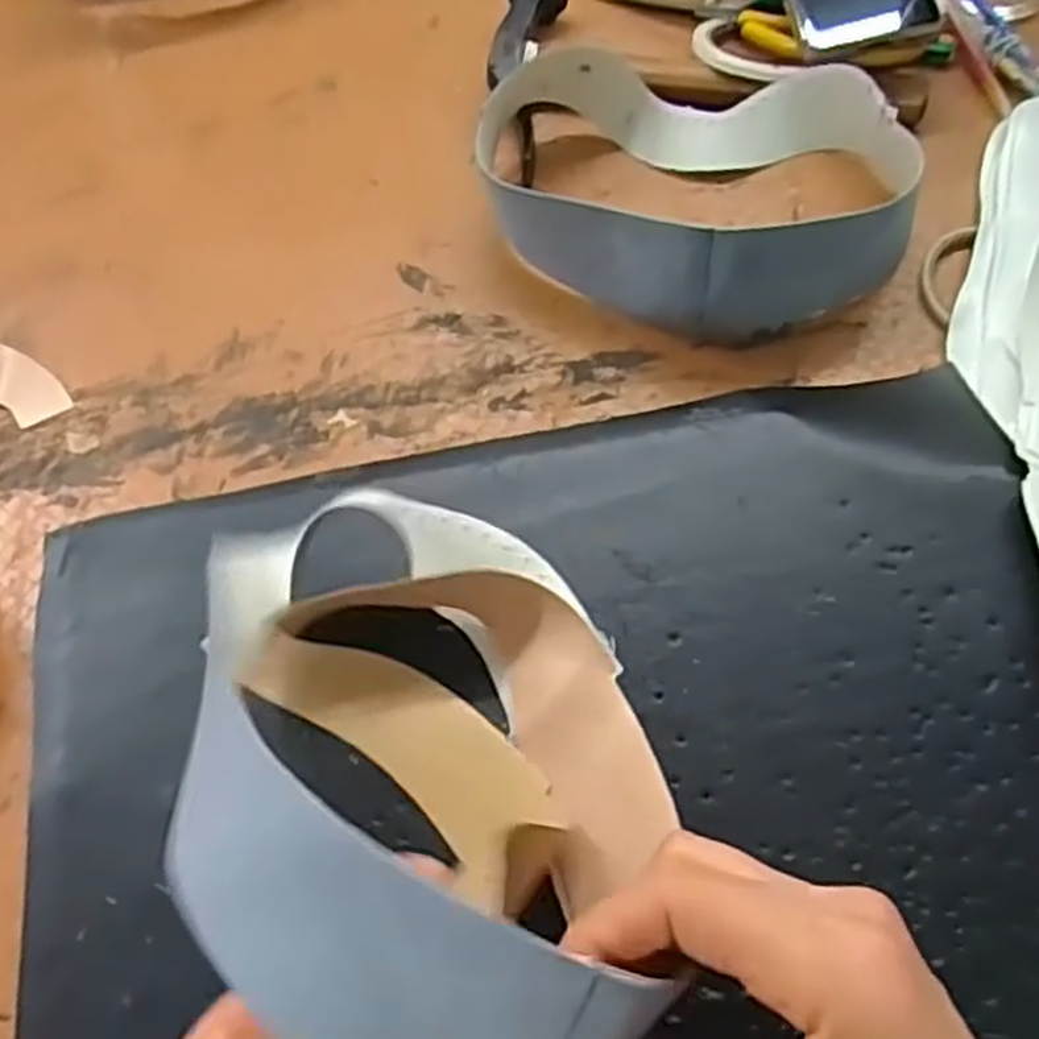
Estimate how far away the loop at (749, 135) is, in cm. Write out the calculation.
Edges: (475, 163), (918, 191)
True size ≈ 22.3 cm
Size in the image = √((918 - 475)² + (191 - 163)²) = 444 px
Focal length ≈ 950 px
Depth = focal length × true size / size in the image = 950 × 22.3 / 444 = 47.7 cm
